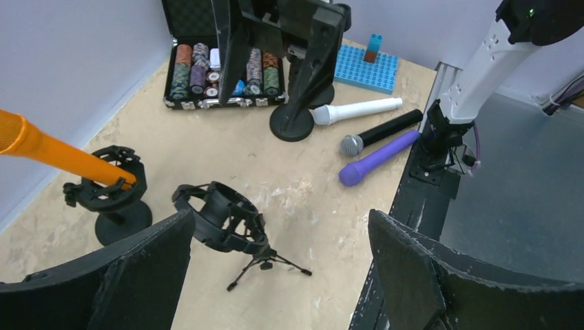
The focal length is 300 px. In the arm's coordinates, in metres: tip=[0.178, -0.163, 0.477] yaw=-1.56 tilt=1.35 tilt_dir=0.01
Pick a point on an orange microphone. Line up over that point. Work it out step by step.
Orange microphone: at (25, 142)
Where the gripper would land: (286, 300)
Error right in the picture ≈ -0.292 m
Error up in the picture ≈ 0.132 m
Picture right, in the arm's axes = (cos(yaw), sin(yaw)) = (cos(-1.56), sin(-1.56)) = (0.011, -1.000)
Picture up, in the arm's axes = (-sin(yaw), cos(yaw)) = (1.000, 0.011)
Move = error right · picture right + error up · picture up = -0.292 · (0.011, -1.000) + 0.132 · (1.000, 0.011) = (0.129, 0.293) m
New position = tip + move = (0.178, -0.163) + (0.129, 0.293) = (0.307, 0.130) m
Distance to move = √(0.129² + 0.293²) = 0.320 m
Lined up before moving (within 0.02 m)? 0.320 ≥ 0.02, so no
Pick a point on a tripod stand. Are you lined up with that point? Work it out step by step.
Tripod stand: at (270, 257)
Where the gripper would land: (286, 300)
Error right in the picture ≈ -0.028 m
Error up in the picture ≈ 0.066 m
Picture right, in the arm's axes = (cos(yaw), sin(yaw)) = (cos(-1.56), sin(-1.56)) = (0.011, -1.000)
Picture up, in the arm's axes = (-sin(yaw), cos(yaw)) = (1.000, 0.011)
Move = error right · picture right + error up · picture up = -0.028 · (0.011, -1.000) + 0.066 · (1.000, 0.011) = (0.066, 0.029) m
New position = tip + move = (0.178, -0.163) + (0.066, 0.029) = (0.244, -0.134) m
Distance to move = √(0.066² + 0.029²) = 0.072 m
Lined up (within 0.02 m)? 0.072 ≥ 0.02, so no
